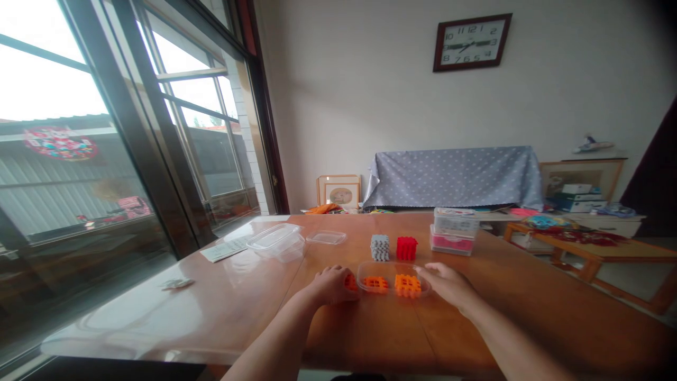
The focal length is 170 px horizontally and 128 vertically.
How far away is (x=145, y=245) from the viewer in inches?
35.52

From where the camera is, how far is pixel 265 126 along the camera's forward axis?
1.486 meters

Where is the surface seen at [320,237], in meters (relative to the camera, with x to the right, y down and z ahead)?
(-0.083, 0.242, 0.727)

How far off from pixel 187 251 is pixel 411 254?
3.518 ft

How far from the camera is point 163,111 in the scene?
0.725 metres

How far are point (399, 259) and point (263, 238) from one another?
462 millimetres

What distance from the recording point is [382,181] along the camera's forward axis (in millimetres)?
1615

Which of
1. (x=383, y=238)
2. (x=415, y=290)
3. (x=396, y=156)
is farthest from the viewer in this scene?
(x=396, y=156)

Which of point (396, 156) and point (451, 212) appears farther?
point (396, 156)

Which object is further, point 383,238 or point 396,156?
point 396,156

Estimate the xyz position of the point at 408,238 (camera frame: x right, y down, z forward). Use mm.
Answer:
(224, 188, 550)

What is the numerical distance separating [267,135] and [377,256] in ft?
5.181

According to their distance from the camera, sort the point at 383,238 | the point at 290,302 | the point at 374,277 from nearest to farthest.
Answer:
the point at 290,302
the point at 374,277
the point at 383,238

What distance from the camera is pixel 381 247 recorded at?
21.42 inches

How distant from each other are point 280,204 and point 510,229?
214.8cm

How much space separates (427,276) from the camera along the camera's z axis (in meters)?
0.372

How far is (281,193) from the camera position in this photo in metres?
1.756

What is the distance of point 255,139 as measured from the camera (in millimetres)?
1549

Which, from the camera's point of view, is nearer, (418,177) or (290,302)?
(290,302)

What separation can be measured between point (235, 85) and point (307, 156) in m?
0.926

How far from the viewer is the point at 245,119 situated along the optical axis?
1.529 meters

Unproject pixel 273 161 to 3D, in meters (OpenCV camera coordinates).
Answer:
(-0.637, -0.434, 1.607)

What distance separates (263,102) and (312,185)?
1084 millimetres
